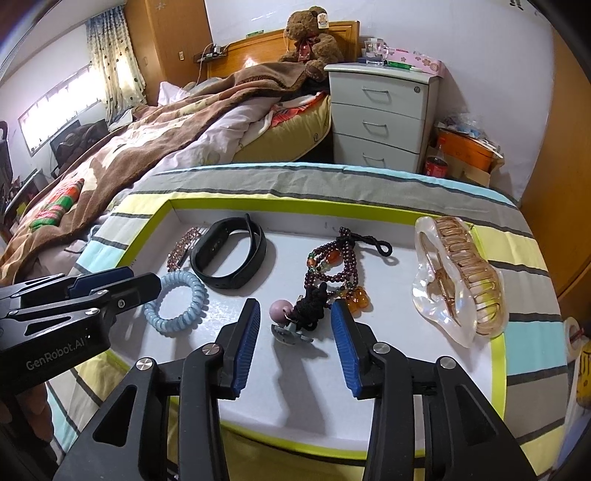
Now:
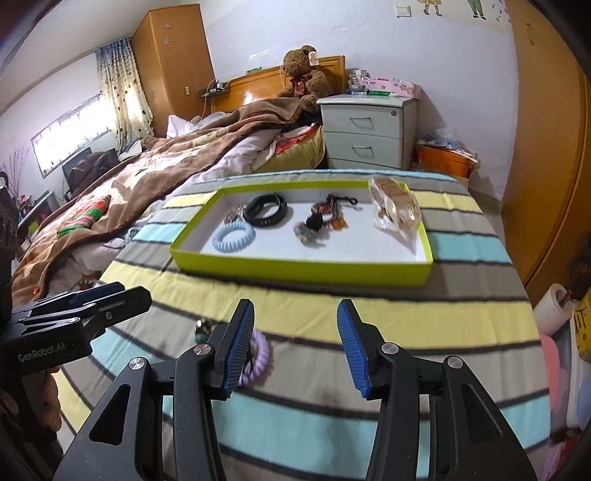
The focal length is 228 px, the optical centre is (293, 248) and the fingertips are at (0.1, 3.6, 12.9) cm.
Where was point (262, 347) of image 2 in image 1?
out of view
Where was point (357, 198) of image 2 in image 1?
[391, 242]
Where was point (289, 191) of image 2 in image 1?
[271, 215]
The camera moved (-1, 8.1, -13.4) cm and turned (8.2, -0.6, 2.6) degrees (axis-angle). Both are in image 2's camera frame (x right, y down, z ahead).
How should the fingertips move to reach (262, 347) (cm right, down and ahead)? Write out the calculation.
Match in image 1: out of view, so can't triangulate
Depth by eye ≈ 16.4 cm
Right of the camera ≈ -2.4 cm
Down from the camera ≈ 7.6 cm
Offset = (right, down, depth) - fingertips = (-2.4, 7.6, 16.4) - (0.1, 3.6, 12.9) = (-2.5, 4.0, 3.5) cm
Between the fingers? no
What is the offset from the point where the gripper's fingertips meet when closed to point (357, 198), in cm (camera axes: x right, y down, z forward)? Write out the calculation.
Match in image 1: (391, 242)
Lens distortion: small
Corrected for the turn = (391, 242) rotated by (-8.2, 0.6, -2.6) degrees = (395, 270)
Parallax in y = 270 - 198 = 72 px
Pixels from centre = 270 - 248 = 22 px
Depth = (focal length * move down - pixels from centre * move ahead) / parallax = (228 * 8.1 - 22 * (-13.4)) / 72 = (1846.8 - (-294.8)) / 72 = 2141.6 / 72 = 29.7 cm
Right of the camera ≈ 8.7 cm
Down from the camera ≈ -6.8 cm
Offset = (right, down, depth) - fingertips = (8.7, -6.8, 29.7) - (0.1, 3.6, 12.9) = (8.6, -10.4, 16.8) cm
Between the fingers? no
